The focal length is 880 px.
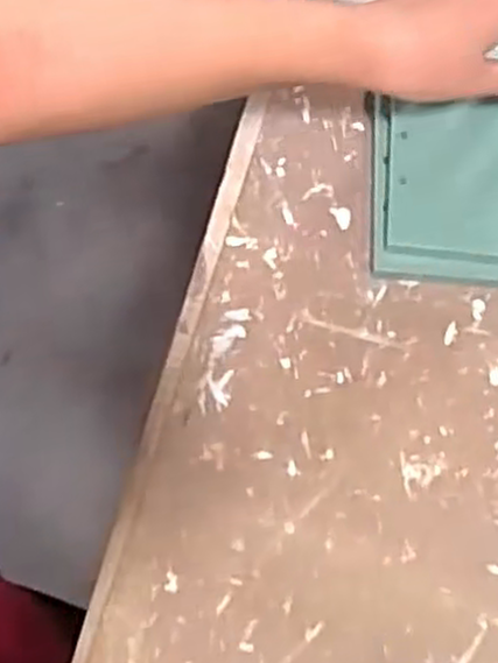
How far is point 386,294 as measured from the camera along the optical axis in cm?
50.7

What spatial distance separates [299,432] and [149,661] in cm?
12.6

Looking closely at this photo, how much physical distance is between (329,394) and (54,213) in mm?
1145

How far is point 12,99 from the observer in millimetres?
344

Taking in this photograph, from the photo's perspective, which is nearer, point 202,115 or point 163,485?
point 163,485

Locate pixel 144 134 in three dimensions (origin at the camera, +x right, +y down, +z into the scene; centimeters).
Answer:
(-18.5, -34.6, 150.9)

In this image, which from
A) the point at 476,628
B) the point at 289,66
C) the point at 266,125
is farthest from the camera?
the point at 266,125

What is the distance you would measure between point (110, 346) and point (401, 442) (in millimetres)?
1001

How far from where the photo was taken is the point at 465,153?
1.687 feet

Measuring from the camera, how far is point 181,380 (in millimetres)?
488

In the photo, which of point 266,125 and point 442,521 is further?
point 266,125

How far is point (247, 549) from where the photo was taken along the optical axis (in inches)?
18.13

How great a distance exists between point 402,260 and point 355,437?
0.335ft

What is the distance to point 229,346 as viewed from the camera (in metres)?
0.494

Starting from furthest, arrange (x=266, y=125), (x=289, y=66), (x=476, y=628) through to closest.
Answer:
(x=266, y=125), (x=476, y=628), (x=289, y=66)

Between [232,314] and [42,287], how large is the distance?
3.445 feet

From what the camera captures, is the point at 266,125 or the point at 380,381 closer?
the point at 380,381

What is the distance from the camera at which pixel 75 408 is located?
1419 millimetres

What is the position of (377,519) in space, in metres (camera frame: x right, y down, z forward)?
(0.065, 0.091, 0.464)

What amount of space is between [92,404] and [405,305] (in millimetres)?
976

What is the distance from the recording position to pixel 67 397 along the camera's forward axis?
1424mm

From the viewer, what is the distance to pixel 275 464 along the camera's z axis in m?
0.473

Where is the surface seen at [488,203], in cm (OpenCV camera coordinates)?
(13.9, -7.5, 50.2)
